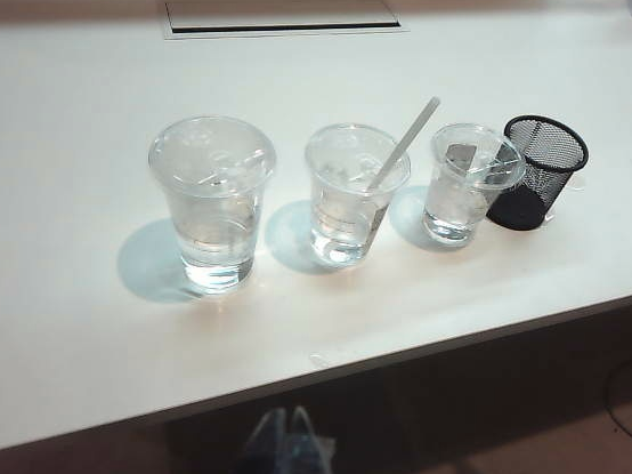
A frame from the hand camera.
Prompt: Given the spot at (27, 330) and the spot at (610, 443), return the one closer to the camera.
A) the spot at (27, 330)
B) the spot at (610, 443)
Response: A

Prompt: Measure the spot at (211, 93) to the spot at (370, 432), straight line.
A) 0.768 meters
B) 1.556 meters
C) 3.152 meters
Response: A

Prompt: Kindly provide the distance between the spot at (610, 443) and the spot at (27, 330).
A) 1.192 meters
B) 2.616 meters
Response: A

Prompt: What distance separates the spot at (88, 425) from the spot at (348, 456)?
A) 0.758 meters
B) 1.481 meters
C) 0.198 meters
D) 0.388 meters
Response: A

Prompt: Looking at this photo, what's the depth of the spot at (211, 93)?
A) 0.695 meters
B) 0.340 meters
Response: A

